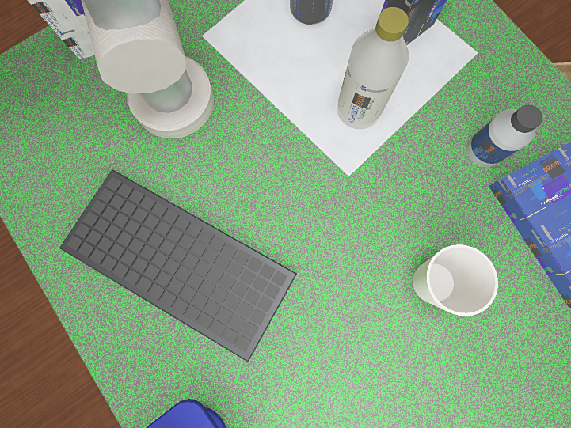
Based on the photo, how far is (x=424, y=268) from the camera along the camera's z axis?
0.469 meters

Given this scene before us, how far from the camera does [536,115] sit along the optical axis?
0.463 m

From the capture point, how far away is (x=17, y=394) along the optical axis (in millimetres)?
1371

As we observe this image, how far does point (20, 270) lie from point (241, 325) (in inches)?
53.71

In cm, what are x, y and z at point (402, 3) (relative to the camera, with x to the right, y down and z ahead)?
(14.6, -26.2, 49.1)

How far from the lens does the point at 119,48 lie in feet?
1.241

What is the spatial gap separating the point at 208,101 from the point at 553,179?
478mm

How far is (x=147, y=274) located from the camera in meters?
0.513

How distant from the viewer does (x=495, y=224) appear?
1.783ft

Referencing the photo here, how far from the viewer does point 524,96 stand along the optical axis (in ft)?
1.916

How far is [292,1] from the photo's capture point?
22.77 inches

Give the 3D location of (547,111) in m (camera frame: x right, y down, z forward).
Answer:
(0.384, -0.149, 0.579)

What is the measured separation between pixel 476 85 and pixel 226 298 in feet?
1.574

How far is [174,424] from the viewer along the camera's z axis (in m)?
0.321

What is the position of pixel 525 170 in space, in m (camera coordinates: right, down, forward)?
(0.320, -0.058, 0.525)

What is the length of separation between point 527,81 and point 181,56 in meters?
0.503

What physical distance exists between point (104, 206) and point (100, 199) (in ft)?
0.045
